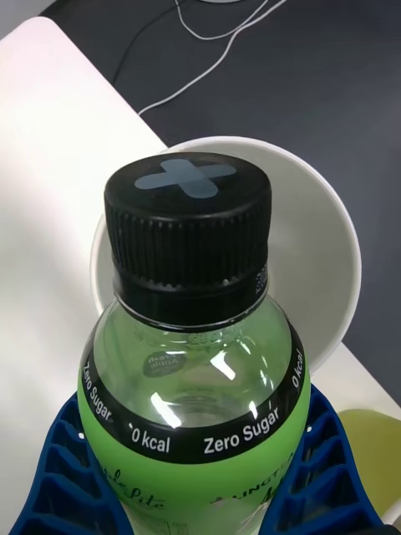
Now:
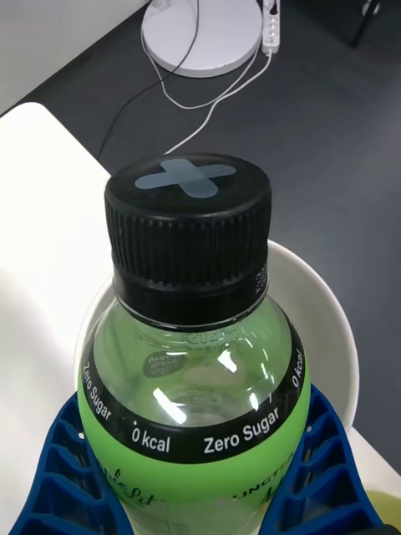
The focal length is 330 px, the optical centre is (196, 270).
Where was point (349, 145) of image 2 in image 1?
[377, 85]
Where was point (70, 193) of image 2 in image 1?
[84, 118]
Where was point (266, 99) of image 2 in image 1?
[291, 30]
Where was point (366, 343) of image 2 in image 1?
[373, 292]
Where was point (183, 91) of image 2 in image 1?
[201, 19]
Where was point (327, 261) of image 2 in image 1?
hidden
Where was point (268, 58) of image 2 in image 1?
out of view
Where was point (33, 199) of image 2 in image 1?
[47, 123]
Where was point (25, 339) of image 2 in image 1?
[42, 261]
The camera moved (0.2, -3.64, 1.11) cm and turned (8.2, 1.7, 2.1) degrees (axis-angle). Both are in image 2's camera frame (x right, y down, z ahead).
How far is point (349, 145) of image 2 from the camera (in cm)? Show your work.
Match in image 1: (377, 85)
Lens distortion: small
Without the rotation = (377, 85) rotated by (-8.2, -1.7, -2.1) degrees = (348, 139)
Shift in y = 139 - 145 = -6 px, too small to triangulate
Depth ≈ 136.8 cm
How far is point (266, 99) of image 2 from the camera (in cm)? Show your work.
Match in image 1: (291, 30)
Lens distortion: too large to triangulate
Depth ≈ 146.5 cm
